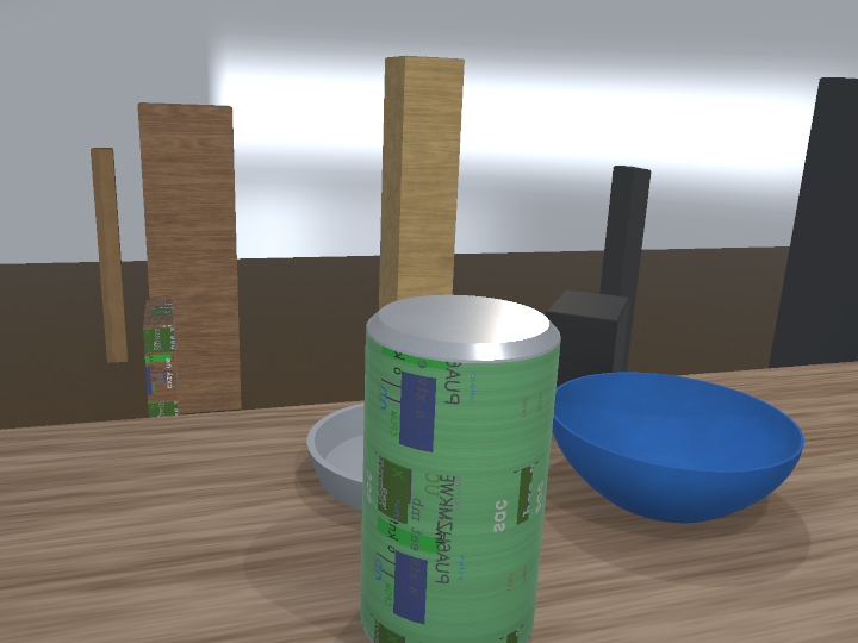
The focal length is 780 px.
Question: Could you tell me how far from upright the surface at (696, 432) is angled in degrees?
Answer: Approx. 40 deg

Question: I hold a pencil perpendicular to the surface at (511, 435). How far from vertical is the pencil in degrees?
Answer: Approx. 90 deg

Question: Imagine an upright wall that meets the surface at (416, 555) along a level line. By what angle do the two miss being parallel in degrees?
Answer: Approx. 0 deg

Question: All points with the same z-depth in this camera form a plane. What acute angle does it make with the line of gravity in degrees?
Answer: Approx. 17 deg

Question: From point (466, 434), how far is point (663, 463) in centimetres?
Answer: Approx. 22.7 cm

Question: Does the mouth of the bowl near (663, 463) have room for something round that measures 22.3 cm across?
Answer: No

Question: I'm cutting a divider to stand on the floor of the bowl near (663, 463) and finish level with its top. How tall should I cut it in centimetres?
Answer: Approx. 3.9 cm

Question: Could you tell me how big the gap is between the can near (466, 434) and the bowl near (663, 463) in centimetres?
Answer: Approx. 6.6 cm

